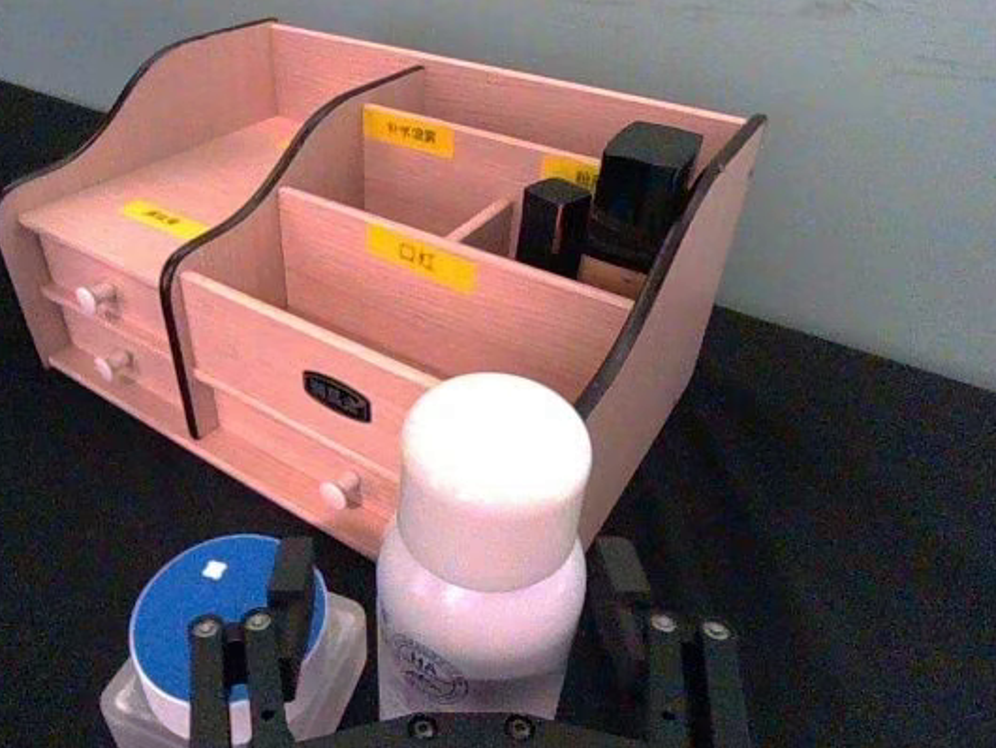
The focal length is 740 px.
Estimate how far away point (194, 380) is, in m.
0.310
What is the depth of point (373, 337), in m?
0.320
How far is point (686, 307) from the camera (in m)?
0.290
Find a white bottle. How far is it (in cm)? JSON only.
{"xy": [482, 559], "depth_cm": 12.9}
